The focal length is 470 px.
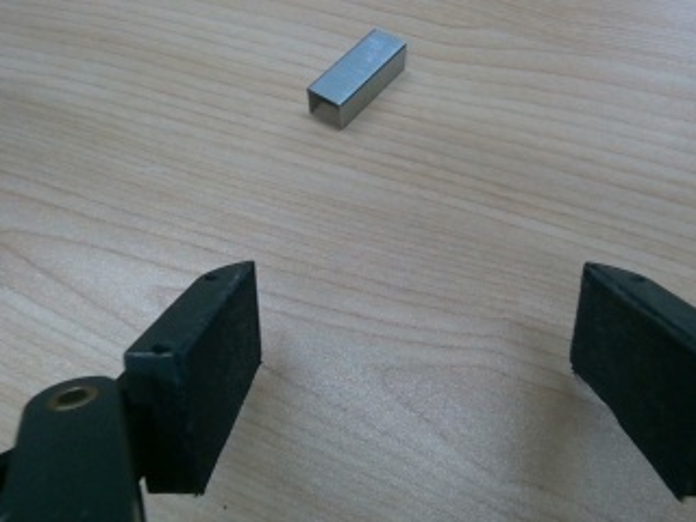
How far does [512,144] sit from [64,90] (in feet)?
0.471

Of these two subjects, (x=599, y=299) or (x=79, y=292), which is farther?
(x=79, y=292)

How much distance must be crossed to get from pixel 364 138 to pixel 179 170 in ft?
0.180

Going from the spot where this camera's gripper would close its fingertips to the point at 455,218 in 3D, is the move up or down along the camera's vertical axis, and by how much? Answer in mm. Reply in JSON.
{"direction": "up", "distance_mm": 18}

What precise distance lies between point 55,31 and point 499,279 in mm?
174

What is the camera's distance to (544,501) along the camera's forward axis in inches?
3.70

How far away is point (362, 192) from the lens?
133 millimetres

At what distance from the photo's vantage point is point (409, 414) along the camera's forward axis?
0.104 meters

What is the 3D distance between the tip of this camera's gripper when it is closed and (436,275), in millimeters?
11

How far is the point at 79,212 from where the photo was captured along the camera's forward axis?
0.439ft

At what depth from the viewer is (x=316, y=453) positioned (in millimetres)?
101

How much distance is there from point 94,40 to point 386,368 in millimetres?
153

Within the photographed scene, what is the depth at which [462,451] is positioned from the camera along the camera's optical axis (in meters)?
0.099

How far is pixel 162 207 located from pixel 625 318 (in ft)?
0.379

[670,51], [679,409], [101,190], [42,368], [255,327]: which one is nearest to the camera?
[679,409]

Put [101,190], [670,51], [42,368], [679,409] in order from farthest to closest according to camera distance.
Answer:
[670,51]
[101,190]
[42,368]
[679,409]

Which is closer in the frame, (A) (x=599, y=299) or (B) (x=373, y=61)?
(A) (x=599, y=299)

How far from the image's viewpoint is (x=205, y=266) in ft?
0.407

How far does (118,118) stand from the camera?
0.150 m

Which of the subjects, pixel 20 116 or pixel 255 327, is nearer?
pixel 255 327

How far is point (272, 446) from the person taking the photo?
10.2 centimetres

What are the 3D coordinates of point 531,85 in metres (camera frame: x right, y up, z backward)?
(0.060, 0.058, -0.151)

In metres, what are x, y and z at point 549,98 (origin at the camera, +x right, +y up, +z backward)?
(0.065, 0.052, -0.148)

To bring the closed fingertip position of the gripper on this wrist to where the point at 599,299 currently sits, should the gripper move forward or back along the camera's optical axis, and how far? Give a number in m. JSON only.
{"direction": "back", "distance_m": 0.031}

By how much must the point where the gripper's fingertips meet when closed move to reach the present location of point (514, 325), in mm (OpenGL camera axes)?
(25, -9, -1)

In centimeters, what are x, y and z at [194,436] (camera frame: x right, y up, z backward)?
(-2.0, -2.3, -6.3)

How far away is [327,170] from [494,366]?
0.071 meters
